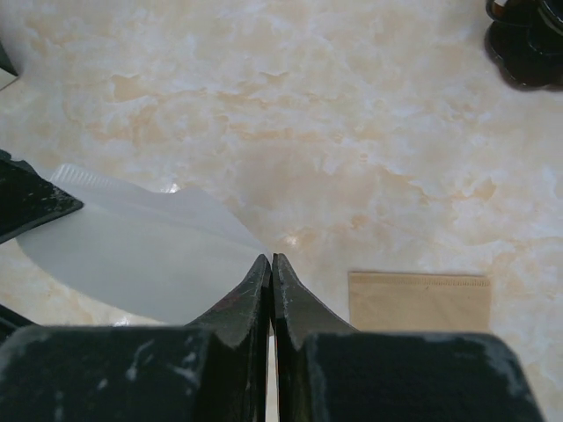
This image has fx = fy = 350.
<question>Estimate the distance from the camera to the spot at pixel (359, 283).
[A] 24.3 inches
[B] 11.6 inches
[C] 50.8 inches</question>
<answer>[B] 11.6 inches</answer>
<question>the depth at the spot at pixel (134, 58)?
[A] 13.6 inches
[B] 38.4 inches
[C] 22.8 inches
[D] 8.1 inches</question>
<answer>[A] 13.6 inches</answer>
<question>What's the distance from my viewpoint to the spot at pixel (452, 245)?
[A] 11.5 inches
[B] 5.5 inches
[C] 1.3 inches
[D] 2.7 inches</question>
<answer>[A] 11.5 inches</answer>
<question>Looking at this photo, what's the depth of the spot at pixel (250, 86)?
[A] 6.0 inches
[B] 12.9 inches</question>
<answer>[B] 12.9 inches</answer>
<question>Could you tell me how far apart the spot at pixel (359, 283) and the spot at pixel (456, 298) really are?
[A] 6.6 inches
[B] 0.7 inches
[C] 1.5 inches
[D] 3.2 inches</question>
<answer>[D] 3.2 inches</answer>
<question>At what distance from the camera does the spot at pixel (456, 298) appear?
[A] 11.2 inches
[B] 4.3 inches
[C] 18.0 inches
[D] 6.9 inches</question>
<answer>[A] 11.2 inches</answer>
<question>What's the camera depth reading for the spot at pixel (186, 134)?
[A] 3.2 inches
[B] 12.9 inches
[C] 25.9 inches
[D] 6.5 inches</question>
<answer>[B] 12.9 inches</answer>
<question>In this photo, does the spot at pixel (258, 23) lie less than 20 inches from the point the shot was taken from?
[A] No
[B] Yes</question>
<answer>[B] Yes</answer>
